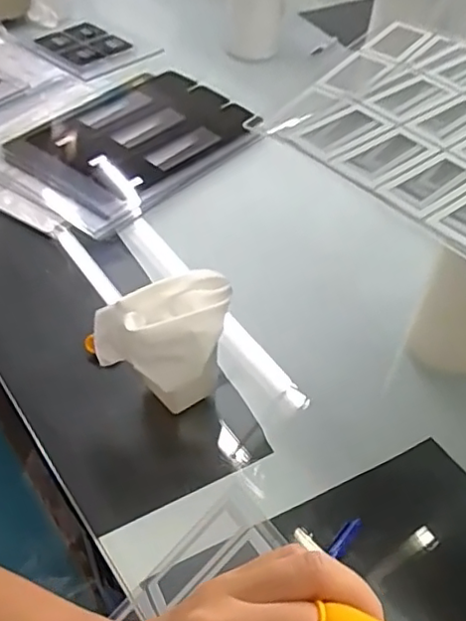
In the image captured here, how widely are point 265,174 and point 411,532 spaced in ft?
1.765

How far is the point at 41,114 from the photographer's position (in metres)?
1.018

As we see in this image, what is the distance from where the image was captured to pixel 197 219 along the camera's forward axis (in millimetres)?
969

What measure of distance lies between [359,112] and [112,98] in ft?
1.951

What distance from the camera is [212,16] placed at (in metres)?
1.303

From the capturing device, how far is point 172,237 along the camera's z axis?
990mm

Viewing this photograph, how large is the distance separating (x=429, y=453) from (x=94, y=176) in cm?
58.3

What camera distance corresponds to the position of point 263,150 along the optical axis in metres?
0.920

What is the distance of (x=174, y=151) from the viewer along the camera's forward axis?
93.4 centimetres

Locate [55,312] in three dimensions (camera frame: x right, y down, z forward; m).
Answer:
(-0.266, 0.012, 0.943)

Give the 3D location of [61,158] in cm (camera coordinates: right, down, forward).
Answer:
(-24.3, -20.0, 94.2)

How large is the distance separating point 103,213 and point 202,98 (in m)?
0.301

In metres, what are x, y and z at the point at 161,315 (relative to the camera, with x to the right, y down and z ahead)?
(-0.061, 0.009, 0.536)

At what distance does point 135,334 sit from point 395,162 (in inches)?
9.38

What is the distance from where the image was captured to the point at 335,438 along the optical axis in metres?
0.865

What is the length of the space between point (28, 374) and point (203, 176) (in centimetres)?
39.6

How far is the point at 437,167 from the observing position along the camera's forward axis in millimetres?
477

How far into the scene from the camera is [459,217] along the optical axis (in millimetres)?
438
